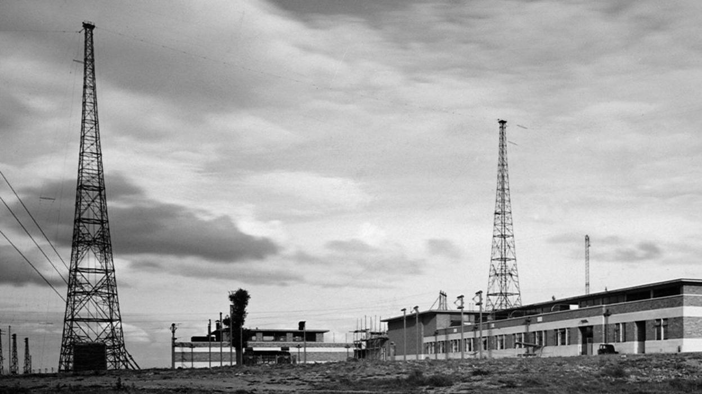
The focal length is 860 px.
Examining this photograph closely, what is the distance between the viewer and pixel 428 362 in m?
75.9

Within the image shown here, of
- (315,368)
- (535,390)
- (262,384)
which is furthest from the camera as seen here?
(315,368)

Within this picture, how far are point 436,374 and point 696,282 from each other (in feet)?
107

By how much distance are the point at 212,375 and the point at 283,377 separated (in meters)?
7.69

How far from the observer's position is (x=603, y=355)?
7525 centimetres

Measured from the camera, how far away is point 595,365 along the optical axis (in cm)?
6109

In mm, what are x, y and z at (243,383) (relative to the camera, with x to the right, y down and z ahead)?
(-7515, 12989, 59906)

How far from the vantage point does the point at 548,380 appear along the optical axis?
174 feet

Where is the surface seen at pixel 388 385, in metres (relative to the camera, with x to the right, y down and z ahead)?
(2.35, 11.89, 54.00)

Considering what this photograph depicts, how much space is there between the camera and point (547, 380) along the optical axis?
5312cm

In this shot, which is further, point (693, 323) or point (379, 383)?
point (693, 323)

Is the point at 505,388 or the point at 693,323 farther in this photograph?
the point at 693,323

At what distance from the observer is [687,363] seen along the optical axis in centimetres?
6006

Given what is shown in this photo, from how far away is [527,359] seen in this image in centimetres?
7275

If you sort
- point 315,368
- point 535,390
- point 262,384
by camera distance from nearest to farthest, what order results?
point 535,390, point 262,384, point 315,368

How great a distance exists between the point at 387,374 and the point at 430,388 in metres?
11.8

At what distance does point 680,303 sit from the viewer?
7844cm

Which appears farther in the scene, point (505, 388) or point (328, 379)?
point (328, 379)

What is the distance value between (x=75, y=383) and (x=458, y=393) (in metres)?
28.2

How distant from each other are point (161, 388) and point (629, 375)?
95.9ft

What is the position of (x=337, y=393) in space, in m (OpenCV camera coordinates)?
(-0.75, 10.70, 46.66)

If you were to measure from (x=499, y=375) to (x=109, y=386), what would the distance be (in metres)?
25.2

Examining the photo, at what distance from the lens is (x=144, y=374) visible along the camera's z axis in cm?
7294
